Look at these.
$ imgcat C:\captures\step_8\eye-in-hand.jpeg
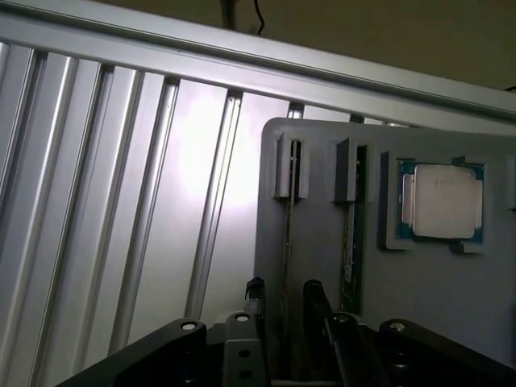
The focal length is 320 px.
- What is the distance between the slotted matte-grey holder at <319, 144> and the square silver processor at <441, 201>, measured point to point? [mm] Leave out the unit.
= 76
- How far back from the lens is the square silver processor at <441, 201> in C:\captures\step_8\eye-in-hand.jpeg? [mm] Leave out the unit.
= 180
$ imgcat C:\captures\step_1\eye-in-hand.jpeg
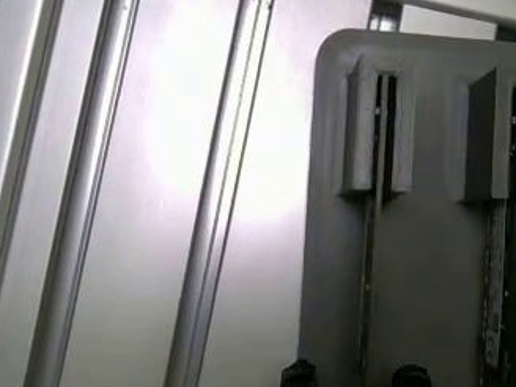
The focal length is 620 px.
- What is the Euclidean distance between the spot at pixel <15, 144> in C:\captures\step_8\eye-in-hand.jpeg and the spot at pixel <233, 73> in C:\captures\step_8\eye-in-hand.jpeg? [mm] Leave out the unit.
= 137
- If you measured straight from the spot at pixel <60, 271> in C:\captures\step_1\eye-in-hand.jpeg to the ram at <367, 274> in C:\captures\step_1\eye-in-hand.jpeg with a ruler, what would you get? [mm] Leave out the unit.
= 90
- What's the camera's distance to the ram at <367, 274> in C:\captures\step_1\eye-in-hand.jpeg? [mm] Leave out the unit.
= 171
